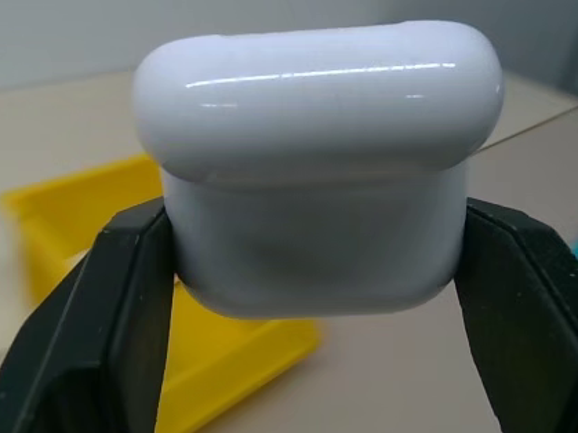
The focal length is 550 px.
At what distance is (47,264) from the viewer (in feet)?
0.89

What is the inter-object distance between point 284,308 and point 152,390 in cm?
2.5

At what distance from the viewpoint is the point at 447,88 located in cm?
6.9

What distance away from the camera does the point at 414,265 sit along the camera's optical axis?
89 millimetres

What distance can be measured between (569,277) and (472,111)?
0.03 m

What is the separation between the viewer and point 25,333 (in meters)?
0.06

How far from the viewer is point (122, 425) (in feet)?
0.22

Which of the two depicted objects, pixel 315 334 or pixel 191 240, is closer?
pixel 191 240

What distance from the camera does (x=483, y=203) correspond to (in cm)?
9.5

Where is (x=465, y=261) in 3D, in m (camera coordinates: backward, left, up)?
(-0.095, -0.030, -0.008)

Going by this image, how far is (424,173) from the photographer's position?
0.08 meters

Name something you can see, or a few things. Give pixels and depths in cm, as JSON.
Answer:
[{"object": "white case", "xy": [316, 168], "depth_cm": 7.4}]

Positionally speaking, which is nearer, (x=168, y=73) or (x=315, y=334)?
(x=168, y=73)

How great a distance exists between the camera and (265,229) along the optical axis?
83 mm

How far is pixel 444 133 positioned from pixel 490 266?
1.01 inches

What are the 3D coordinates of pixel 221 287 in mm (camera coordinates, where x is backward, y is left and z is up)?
(-88, 11, -11)
